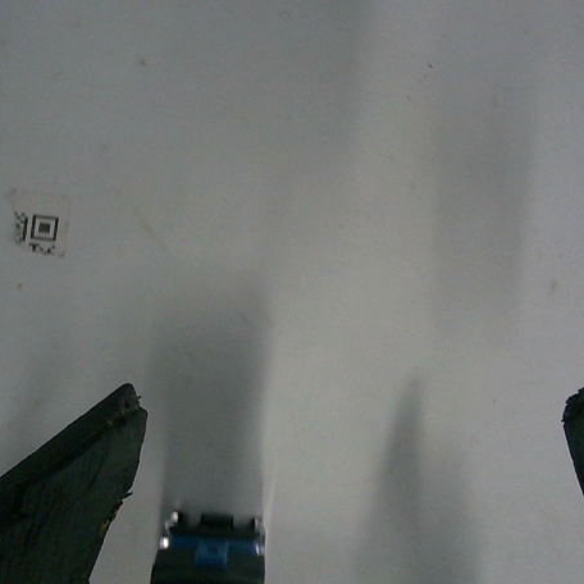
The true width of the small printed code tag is 0.016 m.
